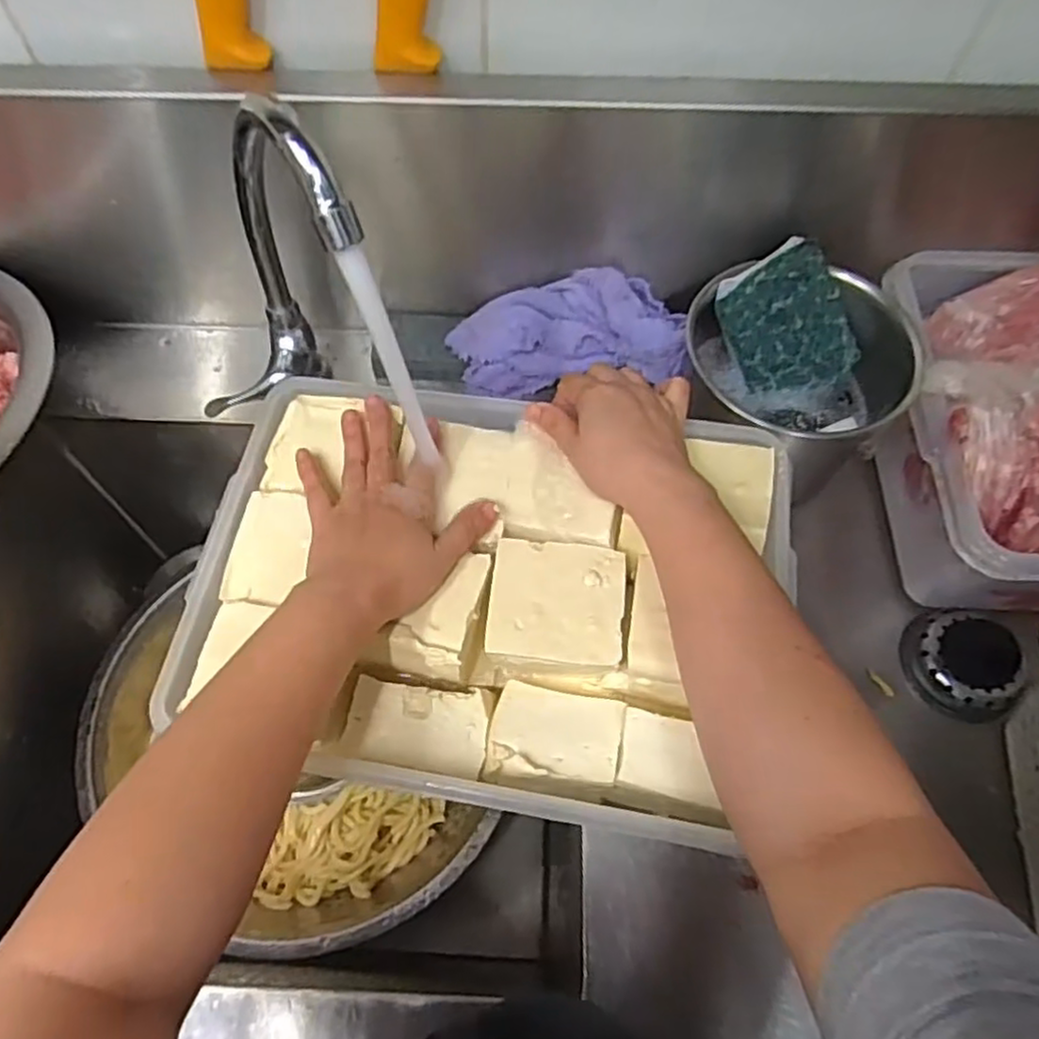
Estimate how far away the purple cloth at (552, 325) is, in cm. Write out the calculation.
Opposite edges: (450, 349), (684, 316)
True size ≈ 19.0 cm
Size in the image = √((684 - 450)² + (349 - 316)²) = 236 px
Focal length ≈ 710 px
Distance from the camera = focal length × true size / size in the image = 710 × 19.0 / 236 = 57.2 cm
